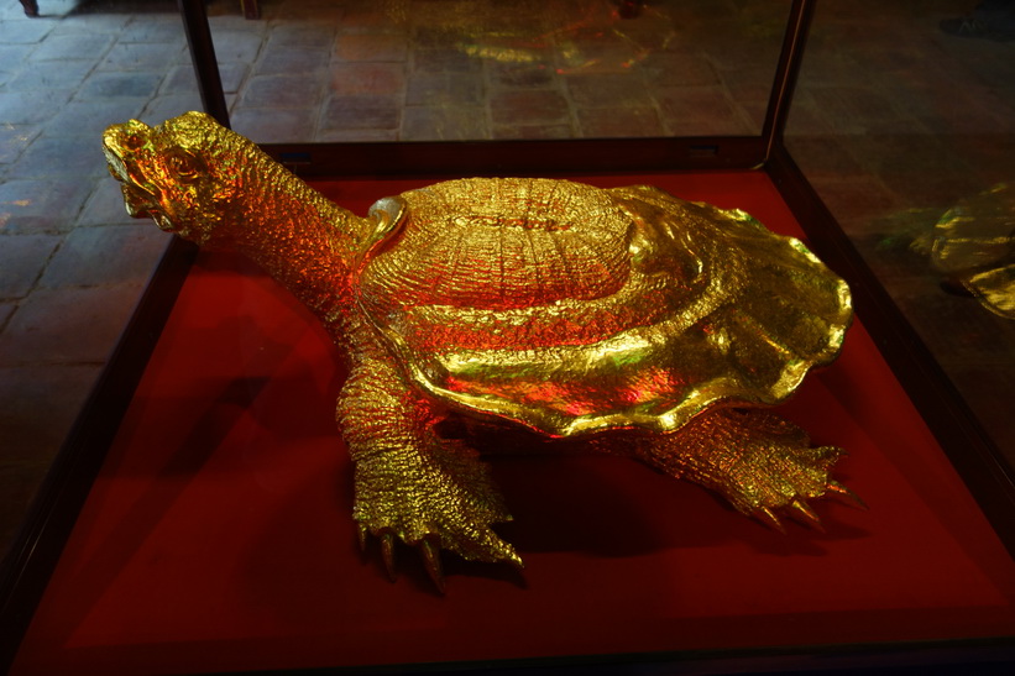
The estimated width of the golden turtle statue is 44.1 cm.
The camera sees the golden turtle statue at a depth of 99.7 cm.
